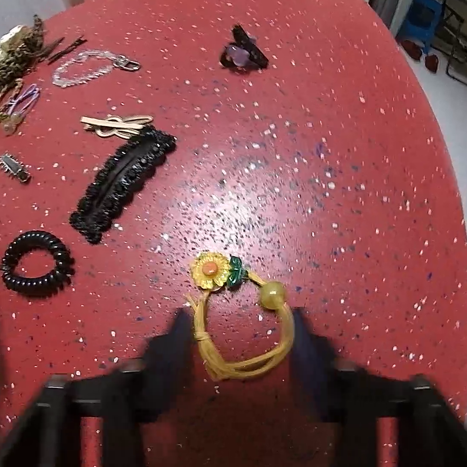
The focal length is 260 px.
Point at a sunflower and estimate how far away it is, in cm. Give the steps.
Location: (210, 270)
Opposite edges: (190, 271), (230, 271)
Apparent size = 230 - 190 = 40 px
Physical size: about 2.0 cm
Depth = focal length * physical size / apparent size = 260 * 2.0 / 40 = 13.0 cm
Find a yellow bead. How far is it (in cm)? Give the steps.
Location: (272, 294)
Opposite edges: (272, 281), (272, 309)
Apparent size = 309 - 281 = 28 px
Physical size: about 1.4 cm
Depth = focal length * physical size / apparent size = 260 * 1.4 / 28 = 13.0 cm
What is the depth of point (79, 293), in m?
0.130
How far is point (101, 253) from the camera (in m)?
0.135
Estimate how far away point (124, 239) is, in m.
0.137
